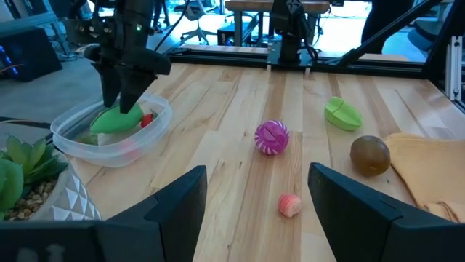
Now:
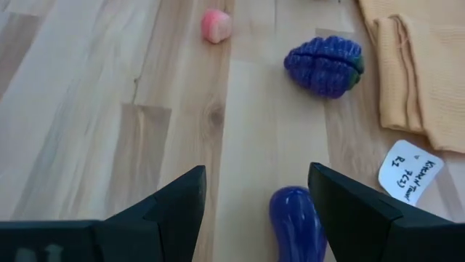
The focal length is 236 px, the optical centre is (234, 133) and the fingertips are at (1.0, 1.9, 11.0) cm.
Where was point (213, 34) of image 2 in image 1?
[288, 212]
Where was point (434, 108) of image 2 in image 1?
out of view
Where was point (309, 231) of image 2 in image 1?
out of view
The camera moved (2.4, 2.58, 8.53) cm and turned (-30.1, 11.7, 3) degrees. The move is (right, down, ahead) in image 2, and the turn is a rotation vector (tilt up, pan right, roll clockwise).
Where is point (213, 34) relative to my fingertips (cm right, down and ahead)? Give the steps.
In image 1: (288, 212)
Lens distortion: small
With the camera's turn undone = (288, 212) rotated by (30.1, -11.7, -3) degrees = (238, 82)
Parallax in y = 82 − 34 = 48 px
Pixels from centre = 82 − 133 = -51 px
Depth = (focal length × move down − pixels from centre × move ahead) / parallax = (236 × 2.58 − (-51) × 8.53) / 48 = (608.88 − (-435.03)) / 48 = 1043.91 / 48 = 21.7 cm
Right of the camera = (x − centre x) × depth / focal length = (213 − 234) × 21.7 / 236 = -1.9 cm
Down from the camera = (y − centre y) × depth / focal length = (34 − 133) × 21.7 / 236 = -9.1 cm
Offset = (right, down, depth) − fingertips = (-1.9, -9.1, 21.7) − (1.0, 1.9, 11.0) = (-2.9, -11.0, 10.7) cm
Between the fingers? no
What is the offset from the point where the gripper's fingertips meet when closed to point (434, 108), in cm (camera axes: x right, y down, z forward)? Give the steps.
In image 1: out of view, so can't triangulate
Estimated depth ≈ 19.1 cm
Right of the camera ≈ 16.4 cm
Down from the camera ≈ -2.0 cm
Offset = (right, down, depth) − fingertips = (16.4, -2.0, 19.1) − (1.0, 1.9, 11.0) = (15.4, -3.9, 8.1) cm
Between the fingers? no
